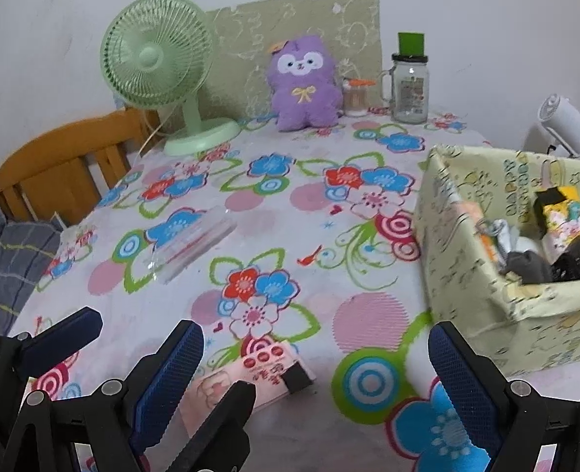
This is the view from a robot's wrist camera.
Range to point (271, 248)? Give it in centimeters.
30.3 cm, roughly.

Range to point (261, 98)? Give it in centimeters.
66.8 cm, roughly.

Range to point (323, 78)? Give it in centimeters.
53.5 cm, roughly.

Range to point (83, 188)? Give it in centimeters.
79.7 cm, roughly.

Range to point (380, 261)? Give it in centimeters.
26.7 cm, roughly.

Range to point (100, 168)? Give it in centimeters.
75.7 cm, roughly.

